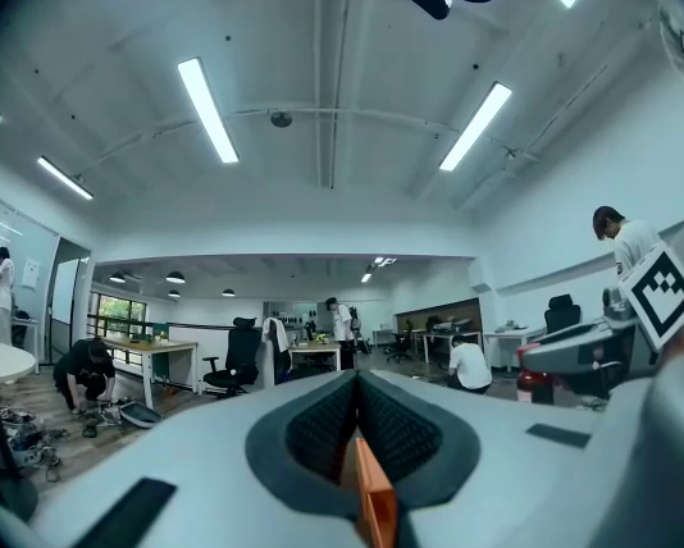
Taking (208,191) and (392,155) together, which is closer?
(392,155)

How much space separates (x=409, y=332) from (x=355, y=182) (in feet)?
13.693

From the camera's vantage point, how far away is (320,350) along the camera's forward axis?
2.642m

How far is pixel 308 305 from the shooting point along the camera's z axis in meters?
5.253

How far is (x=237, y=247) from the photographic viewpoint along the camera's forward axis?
291.2cm

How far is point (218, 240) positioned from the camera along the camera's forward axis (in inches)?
115.03

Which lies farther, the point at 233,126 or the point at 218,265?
the point at 218,265

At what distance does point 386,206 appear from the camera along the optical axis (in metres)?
3.242

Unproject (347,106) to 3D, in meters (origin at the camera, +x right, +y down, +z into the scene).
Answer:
(0.038, -1.910, 1.801)

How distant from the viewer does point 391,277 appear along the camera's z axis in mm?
5472

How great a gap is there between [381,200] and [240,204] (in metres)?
2.475

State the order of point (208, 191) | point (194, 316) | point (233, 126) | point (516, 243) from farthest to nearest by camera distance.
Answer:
point (194, 316) → point (208, 191) → point (516, 243) → point (233, 126)

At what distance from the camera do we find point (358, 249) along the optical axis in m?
3.022

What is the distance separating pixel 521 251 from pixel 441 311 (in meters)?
2.886

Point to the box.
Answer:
[378, 520]

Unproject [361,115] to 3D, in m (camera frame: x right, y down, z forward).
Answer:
(0.220, -1.982, 2.011)

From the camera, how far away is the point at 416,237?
3130mm

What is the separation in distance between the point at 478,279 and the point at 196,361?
4.890 m
